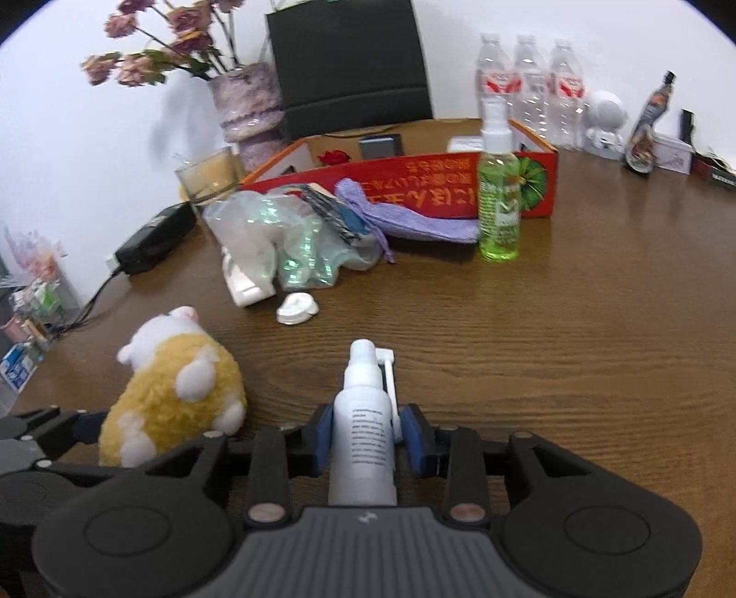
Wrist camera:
1. What depth does the camera see the spot at pixel (490, 349) at?
Approx. 19.4 cm.
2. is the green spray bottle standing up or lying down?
it's standing upright.
3. Say which is nearer to the lens: the green spray bottle at (498, 203) or the white spray bottle at (366, 442).
The white spray bottle.
4. I'm wondering how far the red cardboard box at (413, 184) is from the white cap at (297, 309).
Approx. 16.3 cm.
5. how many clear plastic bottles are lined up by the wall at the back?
three bottles
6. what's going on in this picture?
a black gripper is around a small white bottle at a brown wooden table that also holds a plush toy, a red box, plastic bags, bottles and a vase of flowers.
7. How far does the white cap at (297, 309) lie from the point of view of this shot?
Approx. 24.0 cm.
